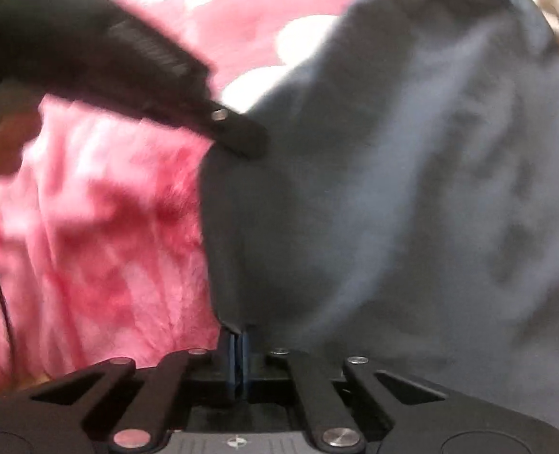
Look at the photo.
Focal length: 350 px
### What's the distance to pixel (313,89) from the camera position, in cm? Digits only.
20.2

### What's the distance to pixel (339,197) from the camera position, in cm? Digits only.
17.9

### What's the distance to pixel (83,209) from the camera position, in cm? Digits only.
20.0

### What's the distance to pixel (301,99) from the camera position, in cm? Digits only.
19.9

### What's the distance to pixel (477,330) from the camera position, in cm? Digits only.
14.1

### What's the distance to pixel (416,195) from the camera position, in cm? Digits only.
16.7

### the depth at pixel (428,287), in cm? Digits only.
15.2

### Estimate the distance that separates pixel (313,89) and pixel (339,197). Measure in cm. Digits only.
7.1

